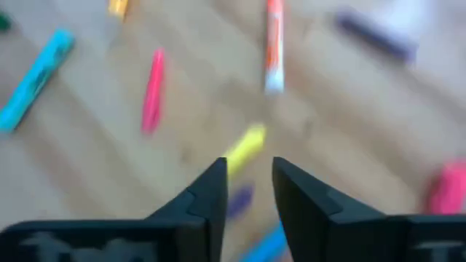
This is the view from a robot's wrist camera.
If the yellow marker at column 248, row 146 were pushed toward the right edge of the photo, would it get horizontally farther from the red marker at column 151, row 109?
yes
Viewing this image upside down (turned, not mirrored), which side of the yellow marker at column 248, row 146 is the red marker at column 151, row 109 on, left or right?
right
